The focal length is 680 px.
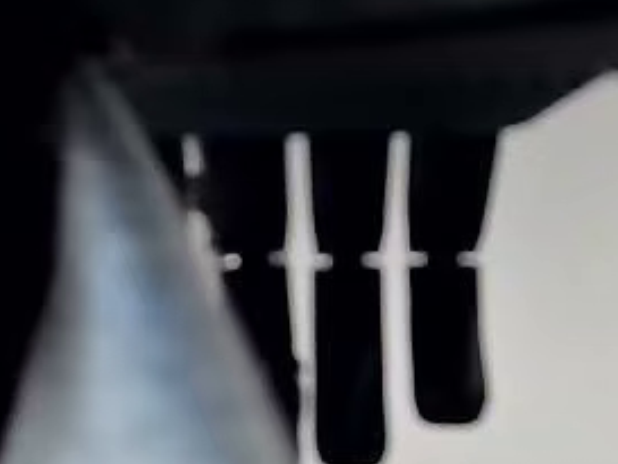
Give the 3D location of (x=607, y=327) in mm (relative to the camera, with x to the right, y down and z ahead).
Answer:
(217, 69, 487)

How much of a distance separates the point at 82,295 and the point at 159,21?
0.03 meters

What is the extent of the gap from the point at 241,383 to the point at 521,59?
0.05 metres

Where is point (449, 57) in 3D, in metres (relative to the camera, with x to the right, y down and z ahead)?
(0.015, -0.019, 0.075)

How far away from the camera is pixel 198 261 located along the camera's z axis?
0.250ft

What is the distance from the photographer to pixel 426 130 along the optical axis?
0.09m

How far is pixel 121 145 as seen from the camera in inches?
2.91

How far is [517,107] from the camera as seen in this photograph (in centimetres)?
8.5

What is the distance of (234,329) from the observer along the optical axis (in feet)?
0.27

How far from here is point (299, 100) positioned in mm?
81

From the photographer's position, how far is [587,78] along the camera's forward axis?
8.2 cm

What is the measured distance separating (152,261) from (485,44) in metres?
0.04

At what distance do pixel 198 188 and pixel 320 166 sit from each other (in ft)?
0.06

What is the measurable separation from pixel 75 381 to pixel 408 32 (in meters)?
0.05

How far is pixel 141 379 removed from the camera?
6.7 centimetres

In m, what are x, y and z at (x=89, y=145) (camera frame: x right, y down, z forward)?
(-0.023, -0.009, 0.073)

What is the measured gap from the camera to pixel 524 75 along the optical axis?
0.08m
